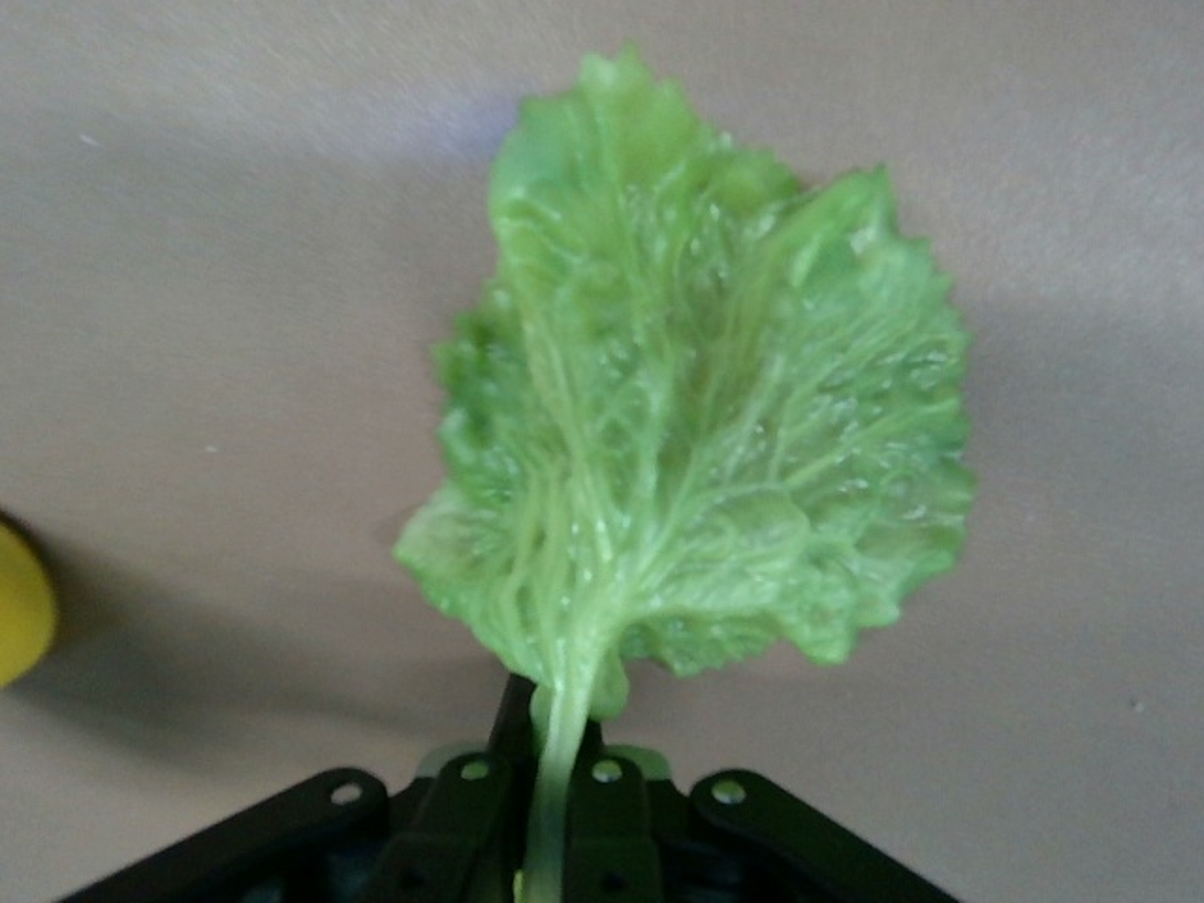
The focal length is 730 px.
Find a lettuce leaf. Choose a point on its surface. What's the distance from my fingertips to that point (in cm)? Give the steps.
Where the fingertips would meet: at (558, 719), depth ≈ 16.4 cm
Lettuce leaf: at (704, 427), depth ≈ 12.0 cm
Forward = object depth - fingertip depth = 12.0 - 16.4 = -4.4 cm
Right of the fingertips ≈ 2.7 cm
Down from the fingertips ≈ -6.4 cm
Total distance = √(forward² + right² + down²) = √((-4.4)² + 2.7² + (-6.4)²) = 8.2 cm
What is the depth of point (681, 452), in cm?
12.1
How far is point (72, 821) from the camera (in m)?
0.182
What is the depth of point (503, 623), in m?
0.127
